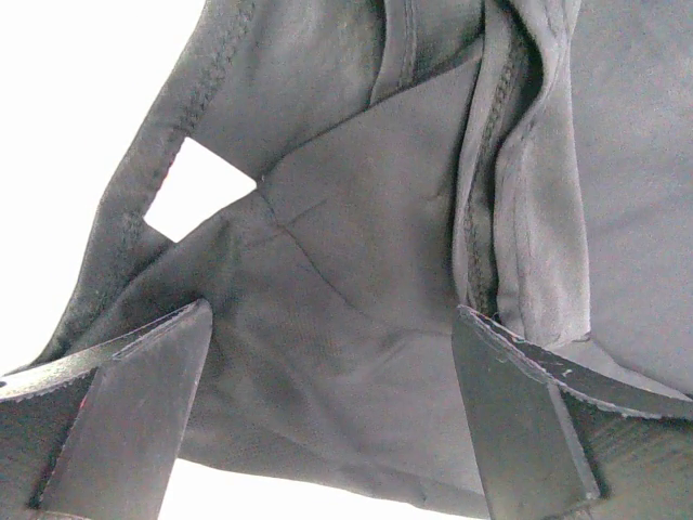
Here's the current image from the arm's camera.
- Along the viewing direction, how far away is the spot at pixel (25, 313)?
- 13.6 centimetres
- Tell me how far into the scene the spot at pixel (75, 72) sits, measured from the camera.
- 11.6 centimetres
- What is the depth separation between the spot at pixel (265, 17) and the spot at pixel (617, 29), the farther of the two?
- 3.3 centimetres
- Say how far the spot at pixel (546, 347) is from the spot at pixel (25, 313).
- 19.0 centimetres
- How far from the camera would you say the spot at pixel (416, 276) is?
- 15.8 centimetres
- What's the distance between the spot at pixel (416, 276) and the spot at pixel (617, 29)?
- 11.9 centimetres
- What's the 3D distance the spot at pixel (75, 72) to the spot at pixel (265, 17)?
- 5.5 centimetres
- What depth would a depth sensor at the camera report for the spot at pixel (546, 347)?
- 17.1 centimetres
